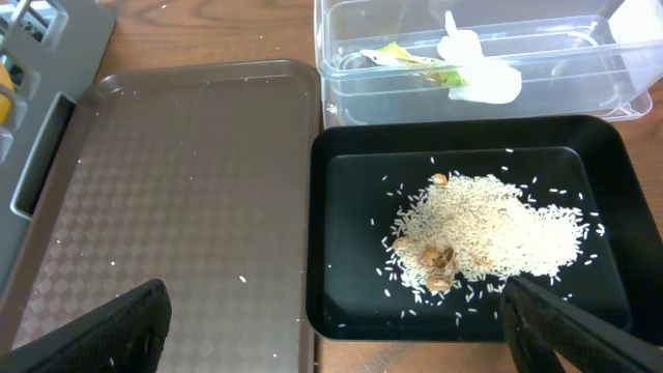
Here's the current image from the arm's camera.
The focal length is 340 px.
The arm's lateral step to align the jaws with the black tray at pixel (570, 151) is 23.6cm to the right.
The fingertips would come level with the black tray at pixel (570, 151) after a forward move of 24.1cm.
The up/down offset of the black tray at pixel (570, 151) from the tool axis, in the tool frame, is 3.5cm down.
